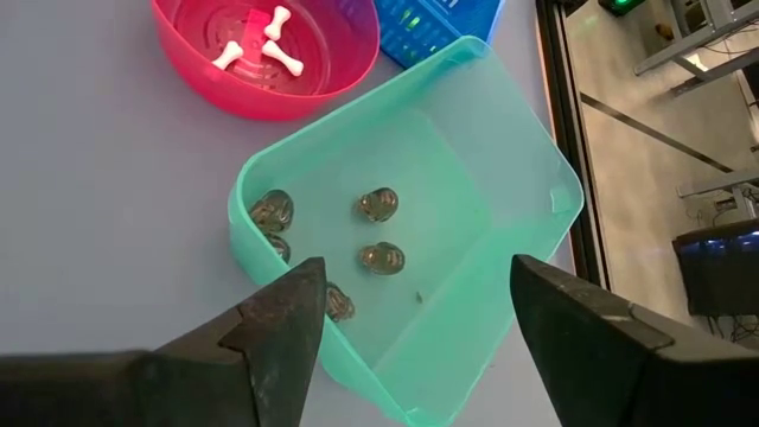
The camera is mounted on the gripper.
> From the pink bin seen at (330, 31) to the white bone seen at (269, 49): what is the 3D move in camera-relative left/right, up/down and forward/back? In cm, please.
3.2 cm left; 2.1 cm down; 2.4 cm back.
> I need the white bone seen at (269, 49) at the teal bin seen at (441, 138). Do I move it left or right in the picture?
Right.
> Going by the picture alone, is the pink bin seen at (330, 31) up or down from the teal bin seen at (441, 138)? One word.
Up.
